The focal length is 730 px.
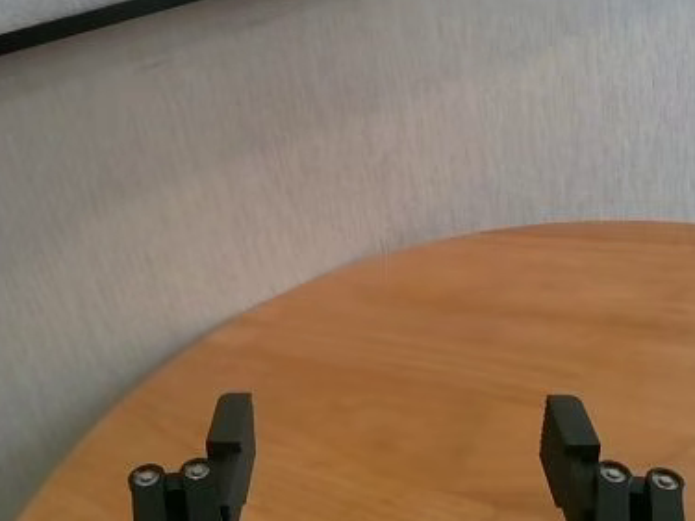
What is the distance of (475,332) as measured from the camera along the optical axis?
1.611ft

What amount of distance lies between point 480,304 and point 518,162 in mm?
215

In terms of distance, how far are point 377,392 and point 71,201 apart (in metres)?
0.242

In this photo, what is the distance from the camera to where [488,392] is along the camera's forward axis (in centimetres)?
43.6

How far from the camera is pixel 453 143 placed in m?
0.638

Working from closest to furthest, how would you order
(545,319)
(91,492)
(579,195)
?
(91,492) → (545,319) → (579,195)

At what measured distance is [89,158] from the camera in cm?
49.1

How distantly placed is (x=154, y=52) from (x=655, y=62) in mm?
510

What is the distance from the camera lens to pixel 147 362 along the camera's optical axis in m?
0.560

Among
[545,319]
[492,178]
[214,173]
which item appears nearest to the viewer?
[545,319]

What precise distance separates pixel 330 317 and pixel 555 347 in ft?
0.557

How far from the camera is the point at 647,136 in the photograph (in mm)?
758

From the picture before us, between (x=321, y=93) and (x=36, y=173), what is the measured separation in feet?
0.706

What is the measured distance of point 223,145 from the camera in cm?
53.5

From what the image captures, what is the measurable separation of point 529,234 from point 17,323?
0.391 m

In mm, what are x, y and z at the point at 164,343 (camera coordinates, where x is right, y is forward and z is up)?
(-140, 561, -63)

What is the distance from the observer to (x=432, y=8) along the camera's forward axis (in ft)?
1.912

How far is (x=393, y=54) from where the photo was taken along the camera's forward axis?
0.579 meters

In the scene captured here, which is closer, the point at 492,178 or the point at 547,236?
the point at 547,236

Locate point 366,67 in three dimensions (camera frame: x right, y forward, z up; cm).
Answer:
(1.5, 57.2, 15.3)

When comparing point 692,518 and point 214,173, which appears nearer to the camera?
point 692,518

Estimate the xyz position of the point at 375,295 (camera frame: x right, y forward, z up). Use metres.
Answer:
(0.022, 0.562, -0.027)

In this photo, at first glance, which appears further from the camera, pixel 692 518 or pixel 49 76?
pixel 49 76
